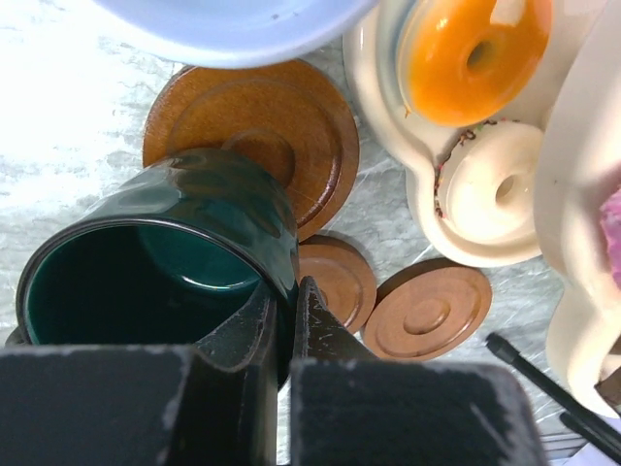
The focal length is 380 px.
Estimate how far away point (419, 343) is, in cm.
31.8
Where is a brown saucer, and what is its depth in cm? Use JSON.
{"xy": [281, 114], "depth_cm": 18.2}
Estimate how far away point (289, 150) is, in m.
0.196
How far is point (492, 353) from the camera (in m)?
0.372
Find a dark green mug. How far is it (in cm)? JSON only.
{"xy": [171, 252], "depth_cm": 17.9}
